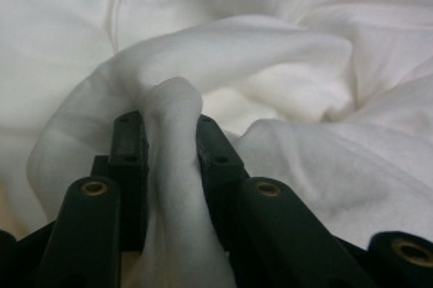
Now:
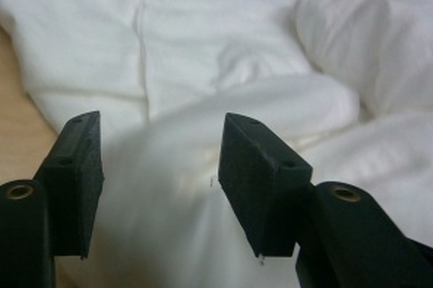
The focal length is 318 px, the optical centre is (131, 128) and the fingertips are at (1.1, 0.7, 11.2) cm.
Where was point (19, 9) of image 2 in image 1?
out of view
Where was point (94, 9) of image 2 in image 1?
[53, 8]
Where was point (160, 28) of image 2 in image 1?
[141, 28]
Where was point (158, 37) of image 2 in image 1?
[138, 39]
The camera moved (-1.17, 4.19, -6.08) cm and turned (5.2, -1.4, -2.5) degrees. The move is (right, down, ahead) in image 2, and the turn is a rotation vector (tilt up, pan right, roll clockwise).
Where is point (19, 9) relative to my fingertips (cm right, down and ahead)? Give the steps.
In image 1: out of view, so can't triangulate
Depth ≈ 26.0 cm
Right of the camera = (x − centre x) × depth ÷ focal length = (19 − 131) × 26.0 ÷ 318 = -9.2 cm
Down from the camera = (y − centre y) × depth ÷ focal length = (9 − 128) × 26.0 ÷ 318 = -9.7 cm
From the fingertips = (right, down, depth) − fingertips = (-9.2, -9.7, 26.0) − (1.1, 0.7, 11.2) = (-10.3, -10.4, 14.8) cm
Between the fingers? no
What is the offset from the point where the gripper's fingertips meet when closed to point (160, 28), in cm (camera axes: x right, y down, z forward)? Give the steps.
In image 1: (141, 28)
Lens distortion: small
With the camera's turn undone = (141, 28) rotated by (-5.2, 1.4, 2.5) degrees = (152, 59)
Parallax in y = 59 − 28 = 31 px
Pixels from centre = 59 − 128 = -69 px
Depth = (focal length × move down − pixels from centre × move ahead) ÷ parallax = (318 × 4.19 − (-69) × (-6.08)) ÷ 31 = (1332.42 − 419.52) ÷ 31 = 912.9 ÷ 31 = 29.4 cm
Right of the camera = (x − centre x) × depth ÷ focal length = (160 − 131) × 29.4 ÷ 318 = 2.7 cm
Down from the camera = (y − centre y) × depth ÷ focal length = (28 − 128) × 29.4 ÷ 318 = -9.2 cm
From the fingertips = (right, down, depth) − fingertips = (2.7, -9.2, 29.4) − (1.1, 0.7, 11.2) = (1.6, -9.9, 18.2) cm
Between the fingers? no
